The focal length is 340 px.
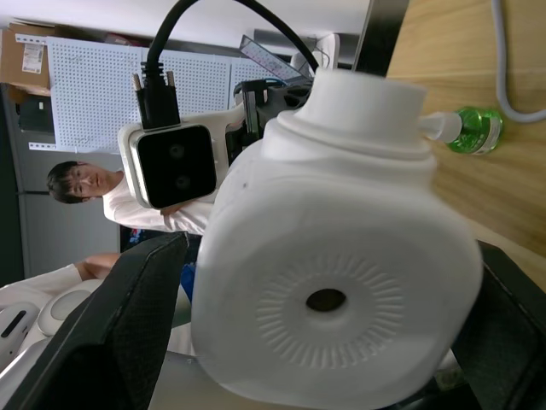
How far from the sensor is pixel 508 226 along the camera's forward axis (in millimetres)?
307

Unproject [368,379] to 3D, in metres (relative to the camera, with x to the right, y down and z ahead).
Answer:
(0.023, 0.041, 0.077)

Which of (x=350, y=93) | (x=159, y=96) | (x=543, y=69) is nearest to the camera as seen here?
(x=350, y=93)

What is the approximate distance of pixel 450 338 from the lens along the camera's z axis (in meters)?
0.07

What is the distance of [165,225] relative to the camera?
1.46 metres

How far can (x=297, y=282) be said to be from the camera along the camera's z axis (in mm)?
68

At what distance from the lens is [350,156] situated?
0.06m

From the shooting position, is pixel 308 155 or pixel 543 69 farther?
pixel 543 69

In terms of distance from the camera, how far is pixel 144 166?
17.8cm

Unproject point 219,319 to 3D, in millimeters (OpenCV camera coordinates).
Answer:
(-11, 25, 72)

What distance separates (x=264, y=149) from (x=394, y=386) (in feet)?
0.21

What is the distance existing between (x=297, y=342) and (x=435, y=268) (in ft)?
0.11

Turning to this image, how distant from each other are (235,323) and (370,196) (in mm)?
39

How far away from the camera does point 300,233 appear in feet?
0.20

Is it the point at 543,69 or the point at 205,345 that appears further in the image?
the point at 543,69

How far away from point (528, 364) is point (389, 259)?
3.0 cm

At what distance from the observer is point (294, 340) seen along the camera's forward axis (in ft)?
0.24

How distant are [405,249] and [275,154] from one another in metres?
0.03

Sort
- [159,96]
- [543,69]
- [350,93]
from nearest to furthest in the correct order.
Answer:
[350,93], [159,96], [543,69]

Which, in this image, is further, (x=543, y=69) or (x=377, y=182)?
(x=543, y=69)

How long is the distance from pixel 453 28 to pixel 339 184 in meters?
0.42

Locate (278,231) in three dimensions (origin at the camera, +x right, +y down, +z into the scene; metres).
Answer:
(0.001, 0.005, 0.063)

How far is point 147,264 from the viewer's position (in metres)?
0.07
